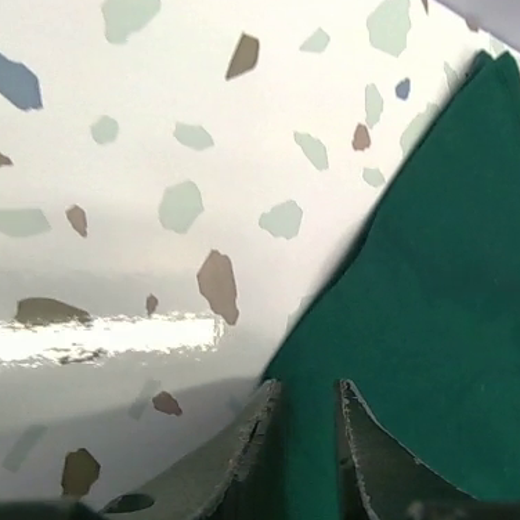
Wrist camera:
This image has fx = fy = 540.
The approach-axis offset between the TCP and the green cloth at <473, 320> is 0.06 m.
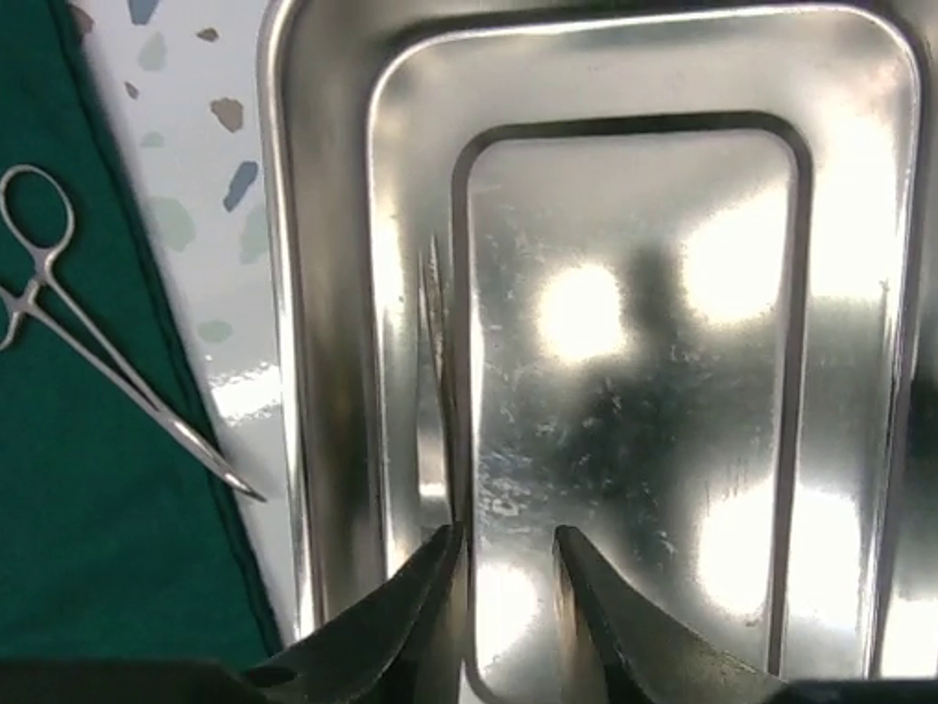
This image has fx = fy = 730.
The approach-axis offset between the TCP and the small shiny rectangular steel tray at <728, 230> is 0.08 m.
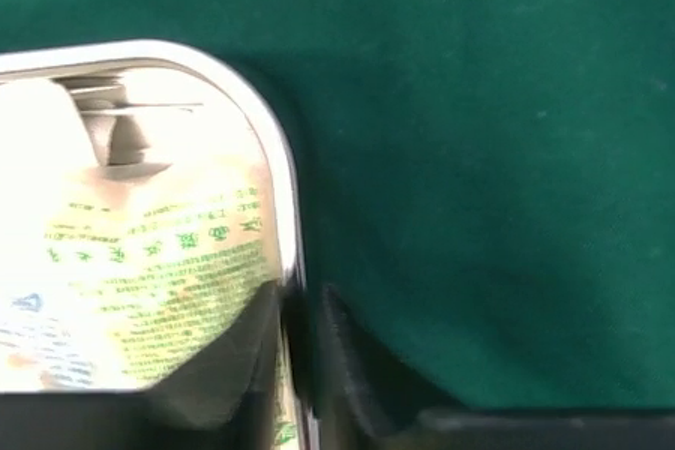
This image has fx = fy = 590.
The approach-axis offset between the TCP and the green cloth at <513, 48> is 0.04 m.
